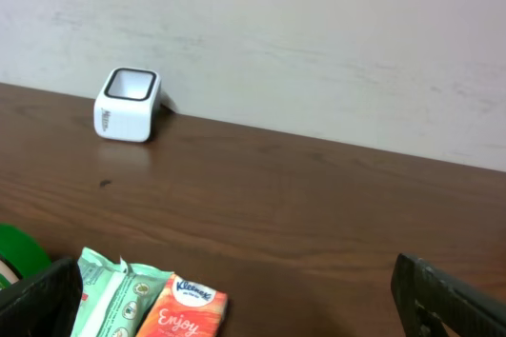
### I want to know the distance between the gripper fingertips and the green-and-white package. Measure in meters.
0.171 metres

### Test item: indicate whether the green-lidded plastic jar is located left or right of the gripper.
left

### Measured only along the gripper's pointing direction, how far away from the fingertips is the green-lidded plastic jar? Measure in meters.
0.095 metres

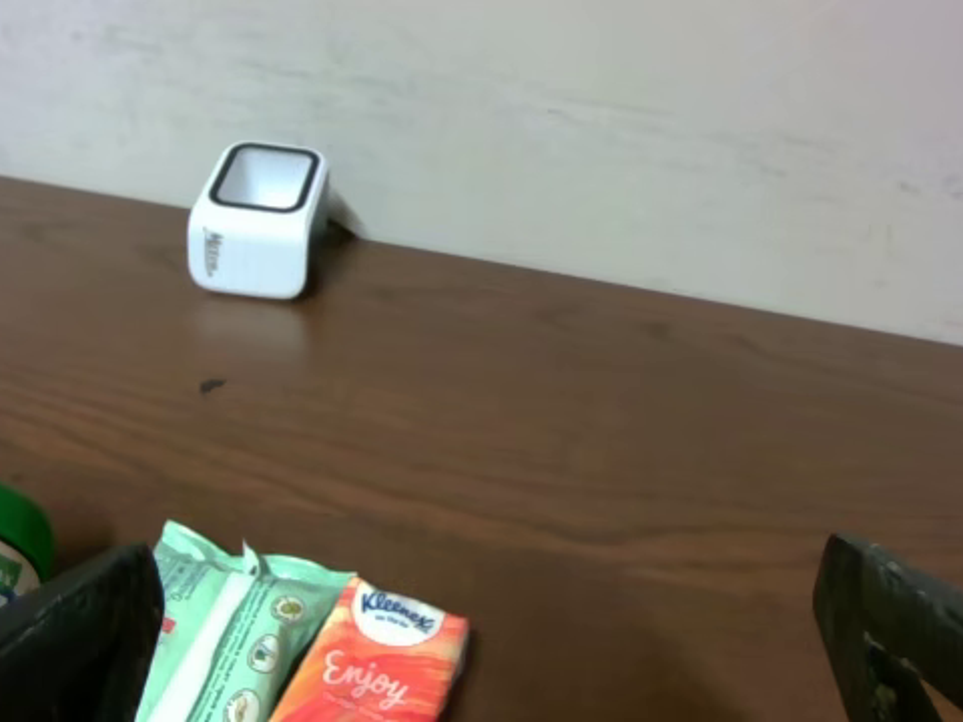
### I want to know the distance between the gripper fingertips and the green-and-white package. Measure in meters.
0.171 metres

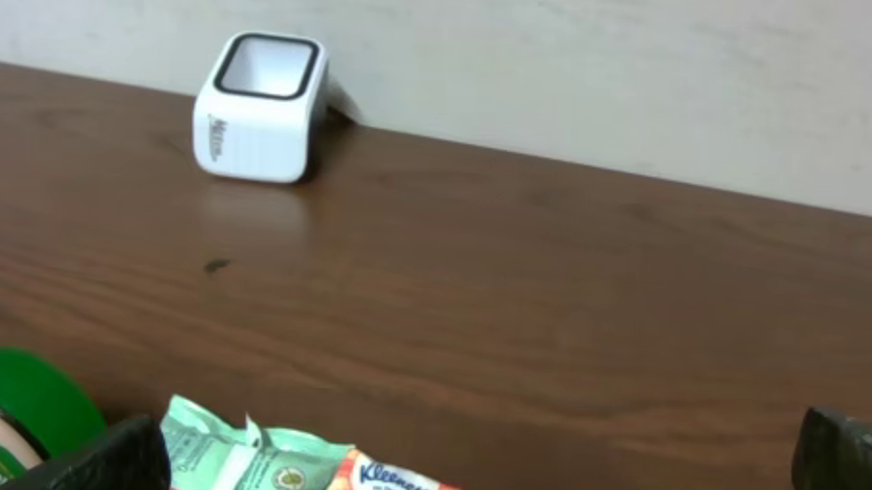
### I want to know the distance between the gripper fingertips and the green-lidded plastic jar. Measure in meters.
0.200 metres

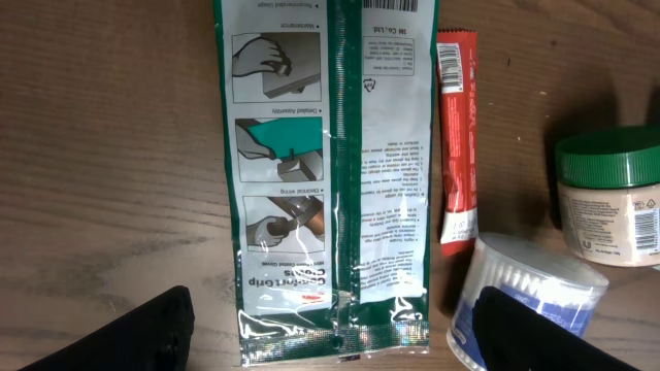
### I want to know the distance between the gripper fingertips and the green-and-white package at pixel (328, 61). Measure in meters.
0.145 metres

